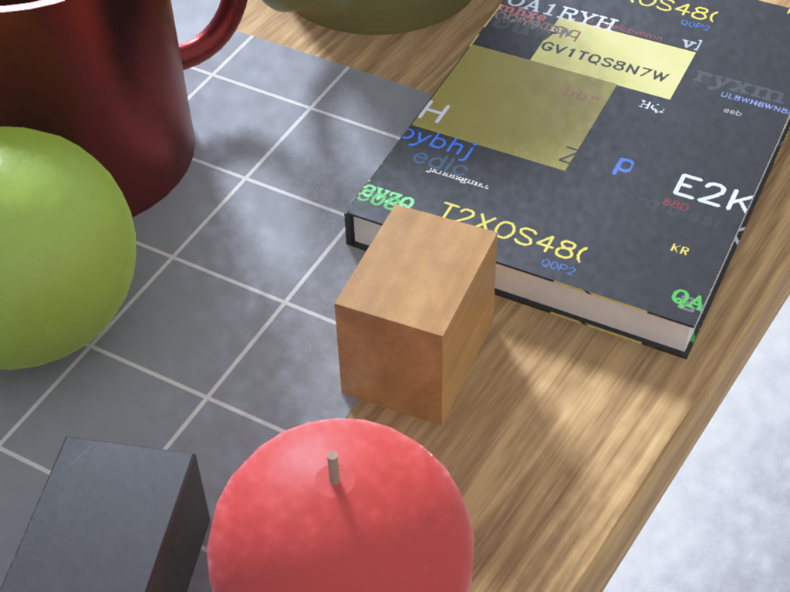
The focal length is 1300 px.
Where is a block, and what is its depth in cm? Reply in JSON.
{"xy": [416, 313], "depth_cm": 37.2}
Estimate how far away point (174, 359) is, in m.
0.42
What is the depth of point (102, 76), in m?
0.42
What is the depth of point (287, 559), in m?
0.30
